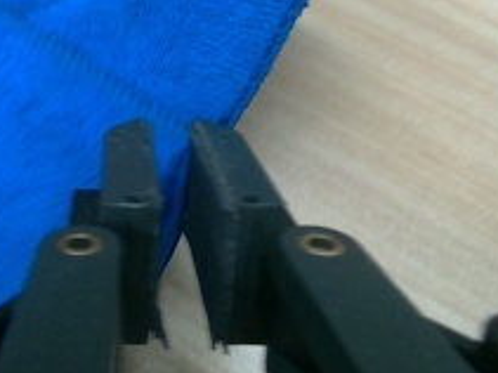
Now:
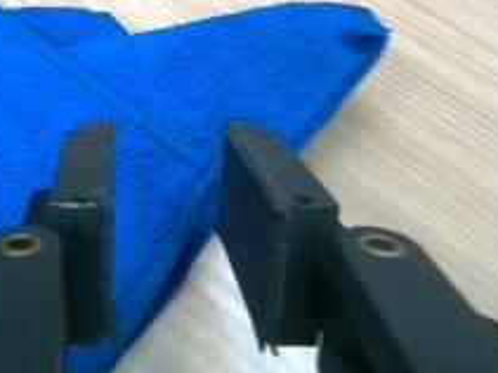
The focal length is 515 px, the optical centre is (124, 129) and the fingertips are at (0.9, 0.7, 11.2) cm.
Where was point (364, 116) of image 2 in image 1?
[302, 79]
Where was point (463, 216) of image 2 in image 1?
[408, 170]
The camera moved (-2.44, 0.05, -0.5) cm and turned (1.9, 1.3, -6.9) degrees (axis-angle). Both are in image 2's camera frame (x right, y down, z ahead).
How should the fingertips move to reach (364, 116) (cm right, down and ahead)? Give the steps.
Match in image 1: (302, 79)
Lens distortion: small
Corrected for the turn = (302, 79) rotated by (-1.9, -1.3, 6.9) degrees = (292, 117)
Disparity in x = 292 - 364 = -72 px
Pixels from centre = 292 - 124 = 168 px
Depth = (focal length * move right - pixels from centre * move ahead) / disparity = (515 * (-2.44) - 168 * (-0.5)) / (-72) = (-1256.6 - (-84)) / (-72) = -1172.6 / (-72) = 16.3 cm
Right of the camera = (x - centre x) * depth / focal length = (364 - 124) * 16.3 / 515 = 7.6 cm
Down from the camera = (y - centre y) * depth / focal length = (116 - 129) * 16.3 / 515 = -0.4 cm
From the fingertips = (right, down, depth) - fingertips = (7.6, -0.4, 16.3) - (0.9, 0.7, 11.2) = (6.7, -1.1, 5.1) cm
Between the fingers? no
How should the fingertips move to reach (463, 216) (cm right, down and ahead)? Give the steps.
Match in image 1: (408, 170)
Lens distortion: small
Corrected for the turn = (408, 170) rotated by (-1.9, -1.3, 6.9) degrees = (386, 220)
Disparity in x = 386 - 463 = -77 px
Pixels from centre = 386 - 124 = 262 px
Depth = (focal length * move right - pixels from centre * move ahead) / disparity = (515 * (-2.44) - 262 * (-0.5)) / (-77) = (-1256.6 - (-131)) / (-77) = -1125.6 / (-77) = 14.6 cm
Right of the camera = (x - centre x) * depth / focal length = (463 - 124) * 14.6 / 515 = 9.6 cm
Down from the camera = (y - centre y) * depth / focal length = (216 - 129) * 14.6 / 515 = 2.5 cm
From the fingertips = (right, down, depth) - fingertips = (9.6, 2.5, 14.6) - (0.9, 0.7, 11.2) = (8.7, 1.8, 3.4) cm
Between the fingers? no
